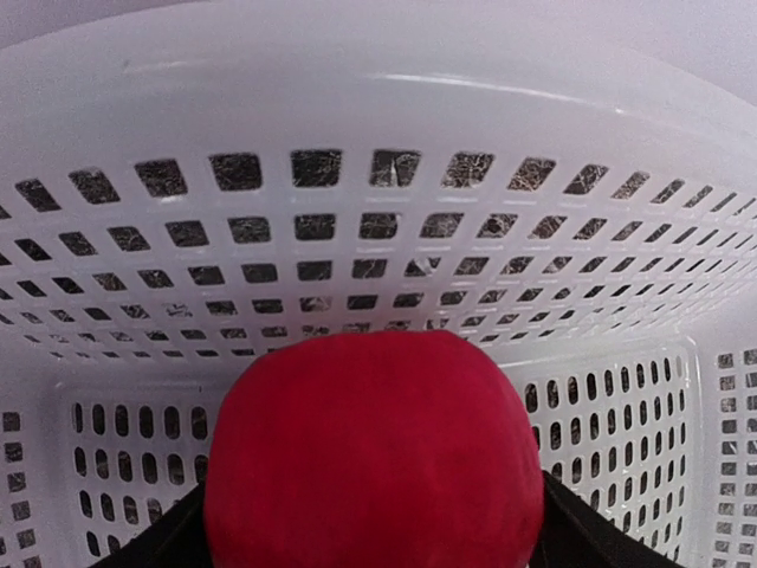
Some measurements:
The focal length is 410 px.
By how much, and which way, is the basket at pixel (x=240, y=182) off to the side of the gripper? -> Left 19 mm.
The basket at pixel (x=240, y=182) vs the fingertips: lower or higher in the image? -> Higher.
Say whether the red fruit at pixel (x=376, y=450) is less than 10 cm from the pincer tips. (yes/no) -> Yes.
